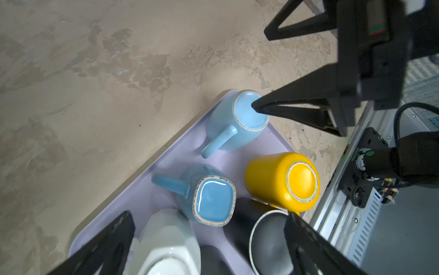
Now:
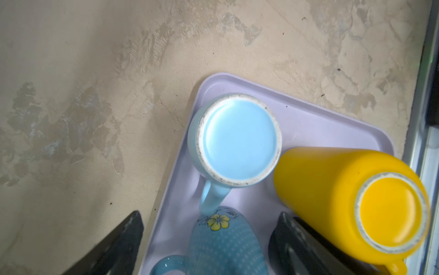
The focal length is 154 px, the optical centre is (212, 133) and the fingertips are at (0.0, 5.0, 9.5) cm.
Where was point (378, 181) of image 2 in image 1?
[296, 165]
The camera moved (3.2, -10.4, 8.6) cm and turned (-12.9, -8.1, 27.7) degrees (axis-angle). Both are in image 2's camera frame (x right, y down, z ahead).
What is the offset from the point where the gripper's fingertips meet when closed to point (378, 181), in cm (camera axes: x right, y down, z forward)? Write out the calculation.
In image 1: (296, 165)
Lens distortion: small
Without the rotation = (296, 165) rotated by (12.9, 8.1, -27.7) degrees = (324, 80)
Shift in y = 80 - 181 = -101 px
Pixels from centre = 80 - 133 = -53 px
Depth = (focal length * move down - pixels from centre * move ahead) / shift = (154 * (-10.4) - (-53) * 8.6) / (-101) = (-1601.6 - (-455.8)) / (-101) = -1145.8 / (-101) = 11.3 cm
Right of the camera: about 12.2 cm
Down from the camera: about 3.3 cm
From the fingertips = (right, down, depth) - fingertips = (12.2, 3.3, 11.3) - (0.0, 5.0, 9.5) = (12.2, -1.7, 1.8) cm
Between the fingers? no
